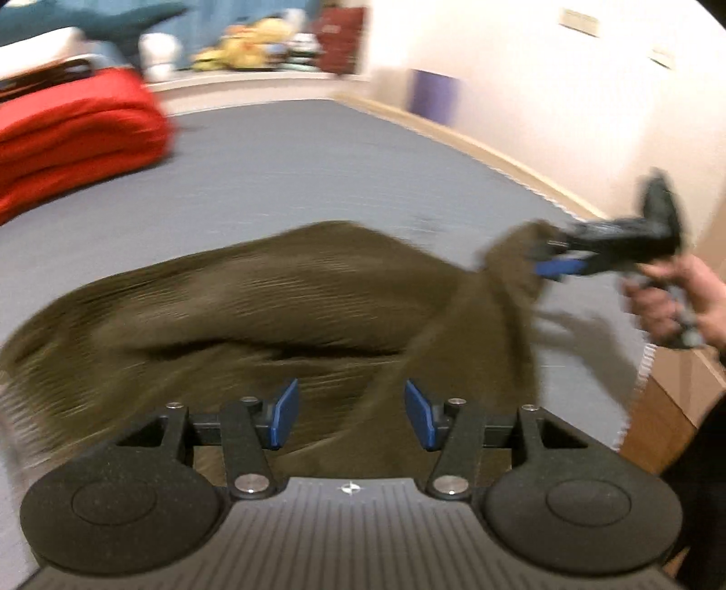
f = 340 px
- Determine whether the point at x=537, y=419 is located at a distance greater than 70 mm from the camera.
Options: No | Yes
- Yes
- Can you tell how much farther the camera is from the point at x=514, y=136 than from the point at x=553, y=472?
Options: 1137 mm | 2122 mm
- 1137 mm
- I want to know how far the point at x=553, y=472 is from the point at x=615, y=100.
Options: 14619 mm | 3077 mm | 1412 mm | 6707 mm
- 1412 mm
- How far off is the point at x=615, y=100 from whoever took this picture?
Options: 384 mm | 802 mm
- 802 mm
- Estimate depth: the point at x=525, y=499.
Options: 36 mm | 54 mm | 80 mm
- 54 mm
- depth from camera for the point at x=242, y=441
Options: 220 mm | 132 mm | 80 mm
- 80 mm
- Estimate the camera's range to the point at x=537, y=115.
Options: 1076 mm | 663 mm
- 1076 mm
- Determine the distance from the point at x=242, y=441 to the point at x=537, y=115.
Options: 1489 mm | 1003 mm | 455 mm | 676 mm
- 1489 mm
